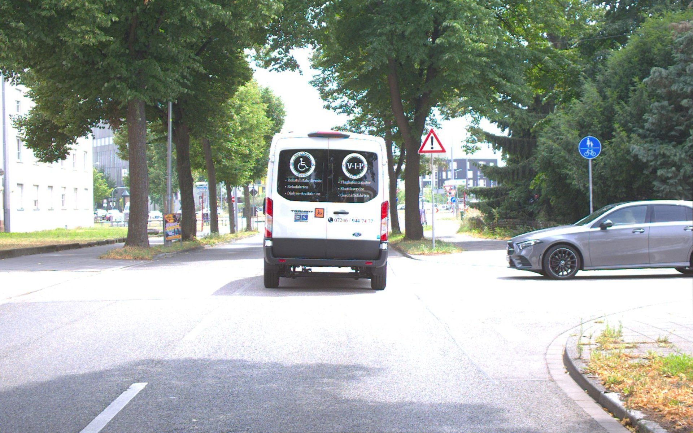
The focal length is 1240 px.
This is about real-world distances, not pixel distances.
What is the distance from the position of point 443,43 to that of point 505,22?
14.0 feet

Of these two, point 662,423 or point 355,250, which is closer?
point 662,423

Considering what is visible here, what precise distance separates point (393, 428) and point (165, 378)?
109 inches

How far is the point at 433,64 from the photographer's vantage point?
45943mm

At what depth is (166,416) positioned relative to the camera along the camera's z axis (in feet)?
28.1

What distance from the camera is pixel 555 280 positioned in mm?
22785

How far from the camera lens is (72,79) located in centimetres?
3514

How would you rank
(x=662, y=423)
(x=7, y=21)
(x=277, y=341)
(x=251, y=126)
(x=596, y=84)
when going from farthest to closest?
(x=251, y=126)
(x=596, y=84)
(x=7, y=21)
(x=277, y=341)
(x=662, y=423)

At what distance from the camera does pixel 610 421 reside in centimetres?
856

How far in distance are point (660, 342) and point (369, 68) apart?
33.1 metres

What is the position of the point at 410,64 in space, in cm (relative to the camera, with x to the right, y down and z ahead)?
(235, -525, 4410)

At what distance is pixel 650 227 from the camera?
2268cm

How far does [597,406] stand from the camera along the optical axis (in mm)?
9156

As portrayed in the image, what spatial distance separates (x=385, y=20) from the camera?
1714 inches

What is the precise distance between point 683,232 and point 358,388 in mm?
14258

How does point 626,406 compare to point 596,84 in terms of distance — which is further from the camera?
point 596,84

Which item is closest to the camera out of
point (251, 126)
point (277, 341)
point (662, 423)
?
point (662, 423)

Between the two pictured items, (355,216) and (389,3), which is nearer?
(355,216)

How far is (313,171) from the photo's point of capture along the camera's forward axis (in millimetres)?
18837

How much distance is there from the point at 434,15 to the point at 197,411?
107 feet

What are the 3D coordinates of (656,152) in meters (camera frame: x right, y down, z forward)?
(8.51, -1.63, 33.75)

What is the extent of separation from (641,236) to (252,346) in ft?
39.8

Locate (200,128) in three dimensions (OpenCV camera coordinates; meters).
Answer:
(-5.53, -3.21, 47.79)
